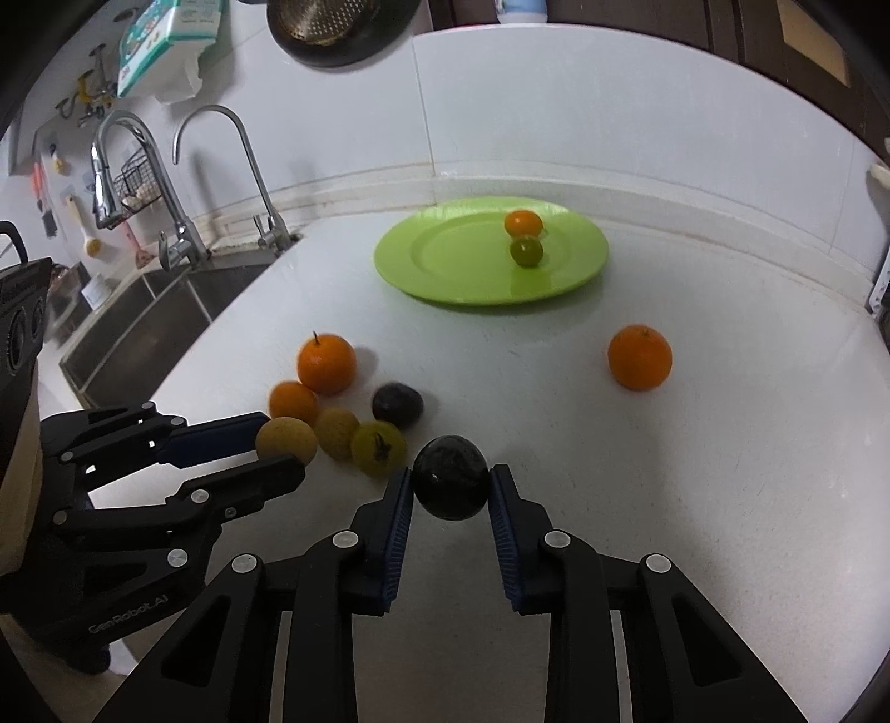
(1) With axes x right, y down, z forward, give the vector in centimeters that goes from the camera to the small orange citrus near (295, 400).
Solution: (-9.0, 1.0, 18.6)
